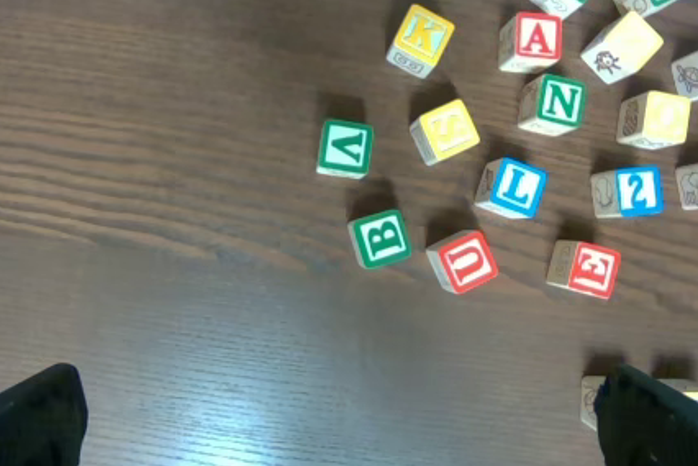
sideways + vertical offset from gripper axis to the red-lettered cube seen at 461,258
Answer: Right 7.6 cm; down 9.8 cm.
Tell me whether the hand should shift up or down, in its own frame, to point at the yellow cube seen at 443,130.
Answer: Down.
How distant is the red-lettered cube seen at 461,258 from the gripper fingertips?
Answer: 24.1 cm.
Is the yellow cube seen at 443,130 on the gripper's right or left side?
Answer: Right.
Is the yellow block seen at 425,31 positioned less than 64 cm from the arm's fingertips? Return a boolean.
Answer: True
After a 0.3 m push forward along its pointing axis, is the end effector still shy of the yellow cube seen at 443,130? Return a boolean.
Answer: False
